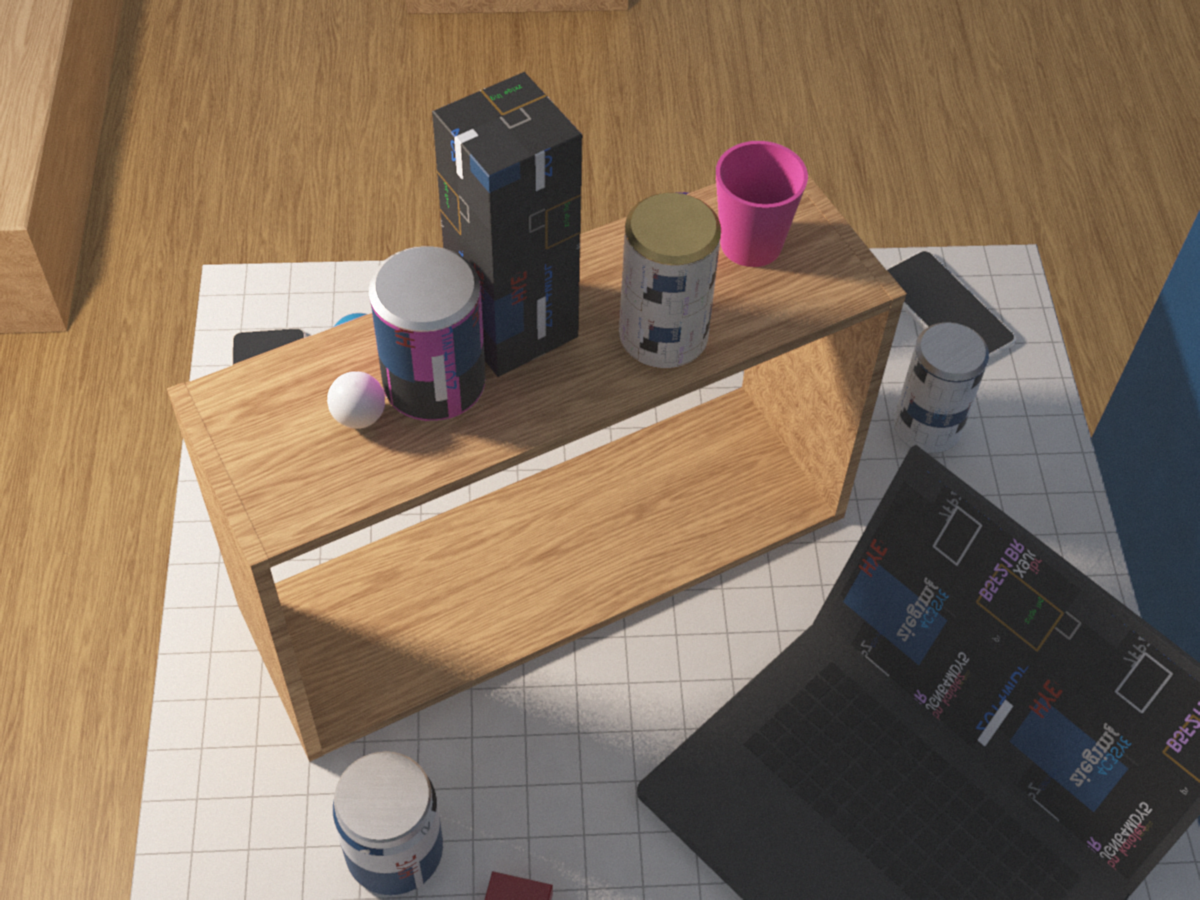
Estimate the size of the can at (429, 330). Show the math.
True span ≈ 12.4 cm
Edge pixels: (420, 247), (439, 420)
Span in pixels = √((439 - 420)² + (420 - 247)²) = 174 px
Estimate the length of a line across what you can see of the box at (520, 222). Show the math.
True span ≈ 9.8 cm
Edge pixels: (442, 229), (580, 218)
Span in pixels = √((580 - 442)² + (229 - 218)²) = 138 px
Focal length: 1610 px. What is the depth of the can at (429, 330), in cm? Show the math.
Distance from the camera = focal length · true span / span in pixels = 1610 · 12.4 / 174 = 114.7 cm
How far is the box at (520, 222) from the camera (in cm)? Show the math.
Distance from the camera = focal length · true span / span in pixels = 1610 · 9.8 / 138 = 114.3 cm
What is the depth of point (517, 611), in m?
1.402
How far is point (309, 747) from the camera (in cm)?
131.1
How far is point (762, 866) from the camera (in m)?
1.277
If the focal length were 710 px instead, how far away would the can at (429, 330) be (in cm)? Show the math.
Distance from the camera = focal length · true span / span in pixels = 710 · 12.4 / 174 = 50.6 cm
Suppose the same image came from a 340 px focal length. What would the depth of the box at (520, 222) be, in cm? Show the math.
Distance from the camera = focal length · true span / span in pixels = 340 · 9.8 / 138 = 24.1 cm
